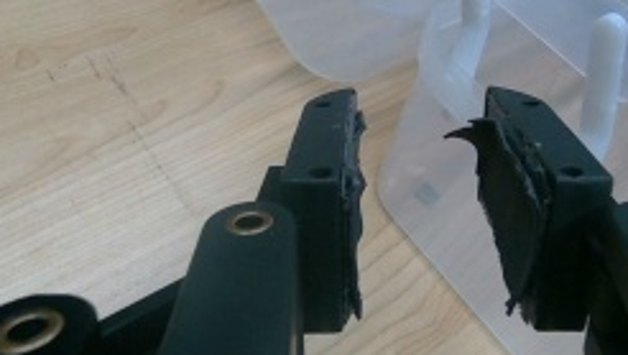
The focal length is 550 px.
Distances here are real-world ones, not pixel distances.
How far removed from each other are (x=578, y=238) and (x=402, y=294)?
0.598 feet

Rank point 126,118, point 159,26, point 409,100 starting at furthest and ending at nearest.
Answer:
point 159,26 → point 126,118 → point 409,100

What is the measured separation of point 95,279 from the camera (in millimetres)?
238

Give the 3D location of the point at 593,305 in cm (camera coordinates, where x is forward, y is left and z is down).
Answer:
(7.7, -4.0, 1.9)

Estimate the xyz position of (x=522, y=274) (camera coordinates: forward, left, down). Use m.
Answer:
(0.084, -0.032, 0.015)

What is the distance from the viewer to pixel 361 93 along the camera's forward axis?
0.325 m

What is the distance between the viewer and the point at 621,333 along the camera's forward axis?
71 millimetres

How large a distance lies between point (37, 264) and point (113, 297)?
34 millimetres

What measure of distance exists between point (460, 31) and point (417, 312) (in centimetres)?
12.7

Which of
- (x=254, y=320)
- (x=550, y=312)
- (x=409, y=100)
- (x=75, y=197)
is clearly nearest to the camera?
(x=254, y=320)

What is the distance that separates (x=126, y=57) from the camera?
309mm

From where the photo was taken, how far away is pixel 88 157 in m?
0.271

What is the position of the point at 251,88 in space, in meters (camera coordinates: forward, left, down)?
(0.312, 0.034, -0.050)

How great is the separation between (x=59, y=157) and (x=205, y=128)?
0.067m

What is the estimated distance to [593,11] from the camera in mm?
160

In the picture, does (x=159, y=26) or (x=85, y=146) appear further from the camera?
(x=159, y=26)

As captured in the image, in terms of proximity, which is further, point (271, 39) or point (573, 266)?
point (271, 39)

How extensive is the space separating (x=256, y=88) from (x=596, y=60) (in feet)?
0.637

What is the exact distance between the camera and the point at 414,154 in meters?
0.248

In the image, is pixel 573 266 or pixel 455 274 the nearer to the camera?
pixel 573 266

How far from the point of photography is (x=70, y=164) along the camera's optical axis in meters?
0.267

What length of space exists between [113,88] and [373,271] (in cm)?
16.3

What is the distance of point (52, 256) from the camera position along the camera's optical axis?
242 millimetres
